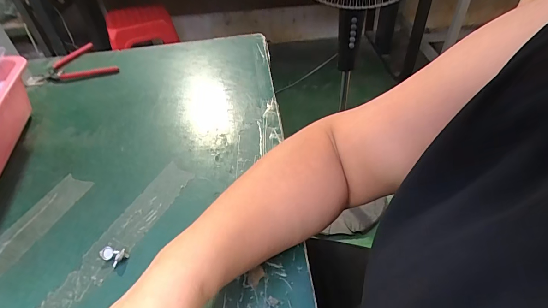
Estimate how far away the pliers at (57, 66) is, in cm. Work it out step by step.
Edge pixels: (26, 84), (119, 68)
Actual size parallel to the image plane ≈ 17.8 cm
Size in the image = √((119 − 26)² + (84 − 68)²) = 94 px
Focal length ≈ 330 px
Distance = focal length × actual size ÷ size in the image = 330 × 17.8 ÷ 94 = 62.5 cm
